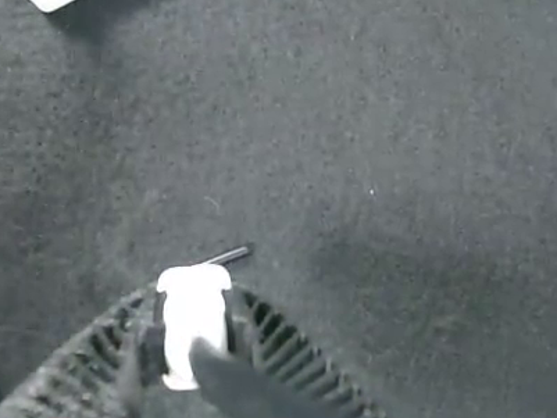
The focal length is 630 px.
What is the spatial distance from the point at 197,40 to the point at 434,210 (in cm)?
8.7

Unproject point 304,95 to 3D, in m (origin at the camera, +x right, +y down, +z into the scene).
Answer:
(0.008, -0.034, 0.190)

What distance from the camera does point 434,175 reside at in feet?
0.612

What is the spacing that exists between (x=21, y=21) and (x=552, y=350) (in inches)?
7.24

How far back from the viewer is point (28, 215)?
0.184 meters

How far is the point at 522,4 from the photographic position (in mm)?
195

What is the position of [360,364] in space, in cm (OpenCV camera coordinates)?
(2.3, 4.3, 17.7)

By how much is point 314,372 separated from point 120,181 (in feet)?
0.341

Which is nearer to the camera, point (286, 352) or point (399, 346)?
point (286, 352)

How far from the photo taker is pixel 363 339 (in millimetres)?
178

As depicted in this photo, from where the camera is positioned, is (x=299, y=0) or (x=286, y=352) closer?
(x=286, y=352)

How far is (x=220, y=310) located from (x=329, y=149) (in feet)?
0.262

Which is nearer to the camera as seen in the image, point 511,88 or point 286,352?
point 286,352

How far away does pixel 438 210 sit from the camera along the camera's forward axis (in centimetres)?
18.5

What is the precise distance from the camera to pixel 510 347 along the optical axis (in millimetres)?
178

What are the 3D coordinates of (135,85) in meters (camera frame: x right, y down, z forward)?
(-0.044, -0.038, 0.191)

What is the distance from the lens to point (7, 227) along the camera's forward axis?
18.4cm

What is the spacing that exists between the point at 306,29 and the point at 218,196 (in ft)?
0.189

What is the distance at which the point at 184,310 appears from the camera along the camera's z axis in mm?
120

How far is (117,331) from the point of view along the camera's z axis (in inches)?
4.38

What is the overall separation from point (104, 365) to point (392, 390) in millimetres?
99
